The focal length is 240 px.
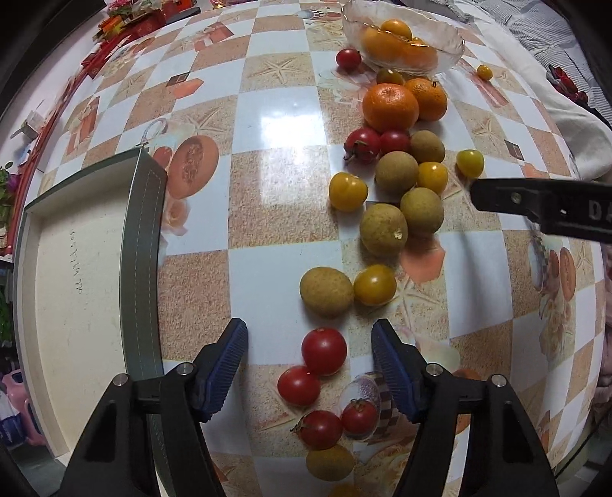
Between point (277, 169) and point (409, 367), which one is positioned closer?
point (409, 367)

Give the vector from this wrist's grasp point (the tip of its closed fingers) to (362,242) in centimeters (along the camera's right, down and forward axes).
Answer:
(3.1, -4.5, 0.0)

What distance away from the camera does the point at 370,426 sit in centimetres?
9.9

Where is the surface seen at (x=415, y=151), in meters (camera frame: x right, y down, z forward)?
(0.068, -0.069, 0.128)

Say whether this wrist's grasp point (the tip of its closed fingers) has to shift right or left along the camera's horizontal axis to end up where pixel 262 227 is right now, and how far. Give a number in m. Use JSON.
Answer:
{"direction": "left", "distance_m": 0.026}

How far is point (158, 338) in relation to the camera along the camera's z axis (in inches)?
4.70

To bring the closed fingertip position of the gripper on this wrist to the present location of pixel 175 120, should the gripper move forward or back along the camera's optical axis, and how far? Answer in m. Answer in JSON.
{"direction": "forward", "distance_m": 0.020}

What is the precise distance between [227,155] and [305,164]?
0.054 m

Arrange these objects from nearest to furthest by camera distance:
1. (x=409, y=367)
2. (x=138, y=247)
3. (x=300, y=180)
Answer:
(x=409, y=367) < (x=138, y=247) < (x=300, y=180)

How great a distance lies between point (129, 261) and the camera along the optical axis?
0.100m

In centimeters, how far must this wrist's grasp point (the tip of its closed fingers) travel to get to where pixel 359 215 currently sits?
6.8

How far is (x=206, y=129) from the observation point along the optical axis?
14.7 cm

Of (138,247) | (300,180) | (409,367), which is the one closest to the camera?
(409,367)

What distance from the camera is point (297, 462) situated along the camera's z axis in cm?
10.8

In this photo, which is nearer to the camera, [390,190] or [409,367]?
[409,367]

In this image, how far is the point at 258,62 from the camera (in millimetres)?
161

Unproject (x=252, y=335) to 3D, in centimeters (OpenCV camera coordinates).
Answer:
(-3.1, 4.1, 12.3)

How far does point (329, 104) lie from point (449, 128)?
3.96 inches

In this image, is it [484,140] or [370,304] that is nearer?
[370,304]

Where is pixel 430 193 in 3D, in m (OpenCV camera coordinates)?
(0.067, -0.037, 0.113)

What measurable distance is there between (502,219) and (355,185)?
4.88 inches

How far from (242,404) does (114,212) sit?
163 mm

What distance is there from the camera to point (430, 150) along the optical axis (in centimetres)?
12.3

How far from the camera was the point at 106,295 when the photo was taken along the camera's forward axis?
4.77 inches

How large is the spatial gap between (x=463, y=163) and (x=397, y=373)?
144 mm

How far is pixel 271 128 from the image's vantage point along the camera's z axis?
14.5cm

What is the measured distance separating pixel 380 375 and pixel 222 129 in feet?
0.636
